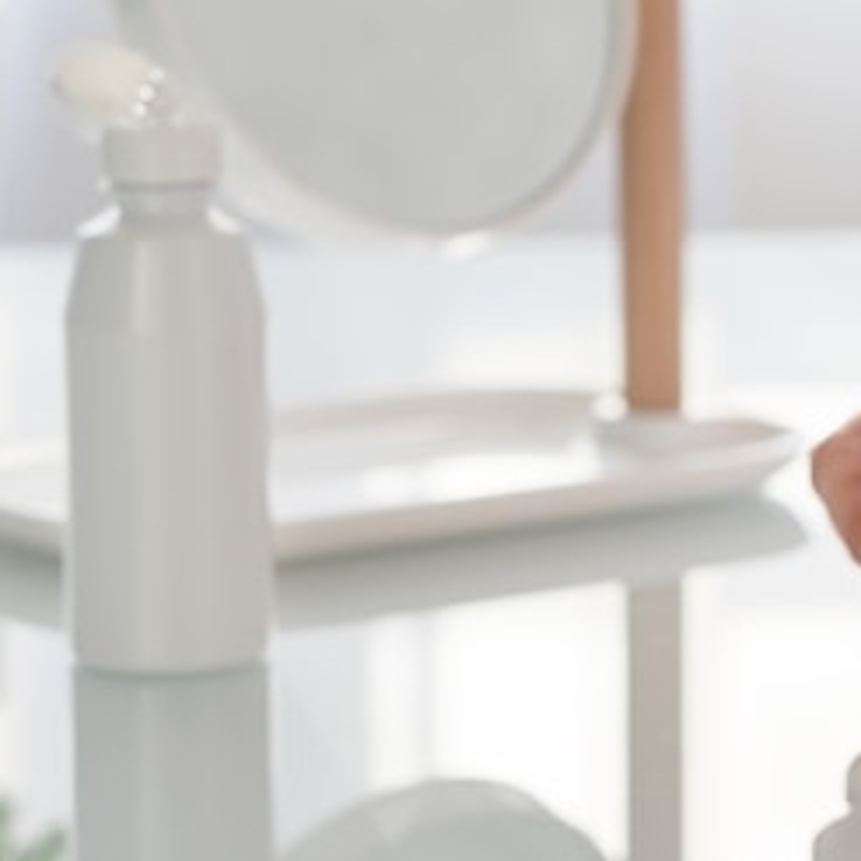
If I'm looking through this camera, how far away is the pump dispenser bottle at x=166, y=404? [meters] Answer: roughly 1.22 meters
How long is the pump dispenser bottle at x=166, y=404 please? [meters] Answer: roughly 0.14 meters
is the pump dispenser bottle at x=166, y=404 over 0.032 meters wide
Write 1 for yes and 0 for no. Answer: 1
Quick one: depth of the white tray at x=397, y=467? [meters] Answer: roughly 1.47 meters
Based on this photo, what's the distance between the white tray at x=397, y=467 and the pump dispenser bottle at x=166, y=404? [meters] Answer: roughly 0.25 meters
